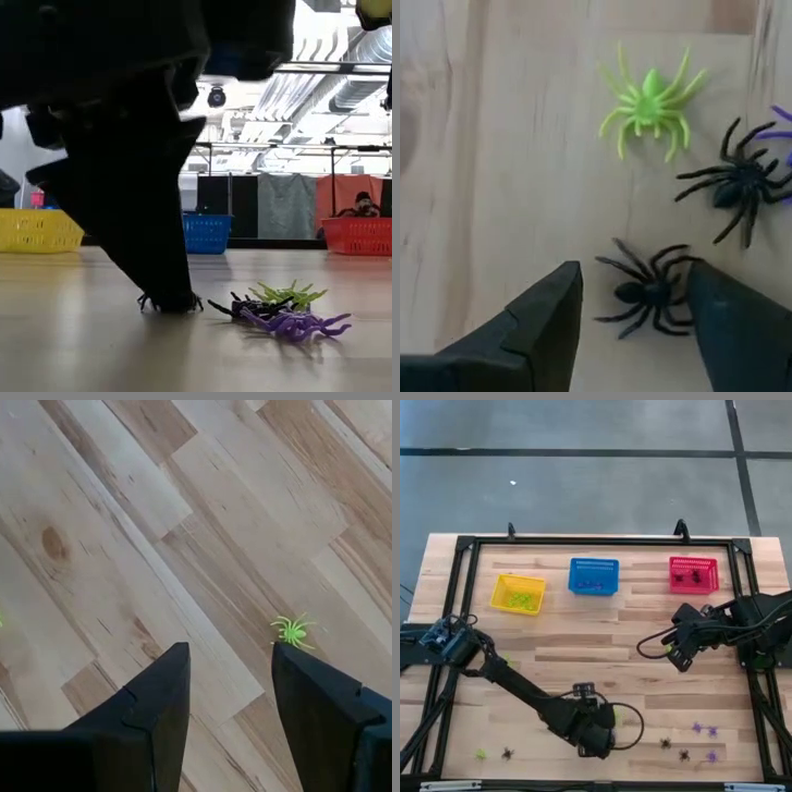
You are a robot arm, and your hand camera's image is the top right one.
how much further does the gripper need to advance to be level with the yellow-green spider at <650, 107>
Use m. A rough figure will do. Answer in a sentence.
Ignoring sideways offset, the yellow-green spider at <650, 107> is ahead of the fingertips along the gripper's axis by 0.02 m.
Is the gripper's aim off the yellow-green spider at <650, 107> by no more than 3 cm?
No
